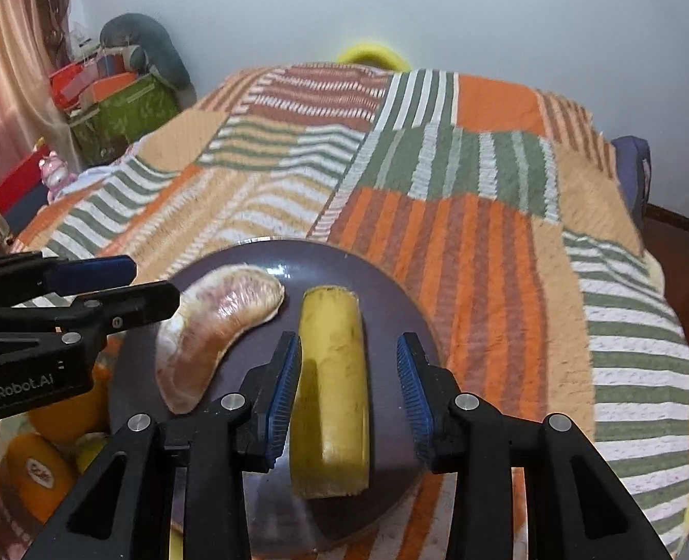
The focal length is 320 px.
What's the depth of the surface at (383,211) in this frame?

26.0cm.

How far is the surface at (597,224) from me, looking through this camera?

23.9cm.

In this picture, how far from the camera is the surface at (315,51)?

101.2cm.

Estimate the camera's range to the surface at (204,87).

122.8cm.

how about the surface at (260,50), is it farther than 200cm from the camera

Nope.

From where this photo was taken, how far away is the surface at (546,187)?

25.2cm.

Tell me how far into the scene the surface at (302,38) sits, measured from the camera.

97.6cm.

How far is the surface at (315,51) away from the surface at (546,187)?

115.1cm.

